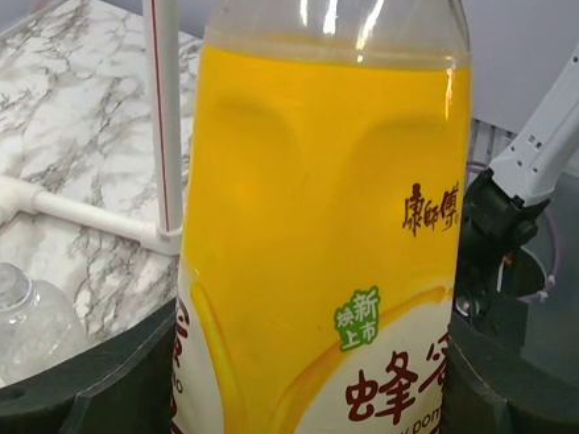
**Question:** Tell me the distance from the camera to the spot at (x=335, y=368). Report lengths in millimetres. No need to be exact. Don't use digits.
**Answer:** eighty-three millimetres

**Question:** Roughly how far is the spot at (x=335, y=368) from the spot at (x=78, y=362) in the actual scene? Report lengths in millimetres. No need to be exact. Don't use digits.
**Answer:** forty-six millimetres

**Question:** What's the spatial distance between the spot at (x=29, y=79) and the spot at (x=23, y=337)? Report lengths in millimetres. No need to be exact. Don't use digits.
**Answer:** five hundred forty-four millimetres

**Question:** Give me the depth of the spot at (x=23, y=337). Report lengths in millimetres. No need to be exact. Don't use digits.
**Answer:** three hundred fifty-five millimetres

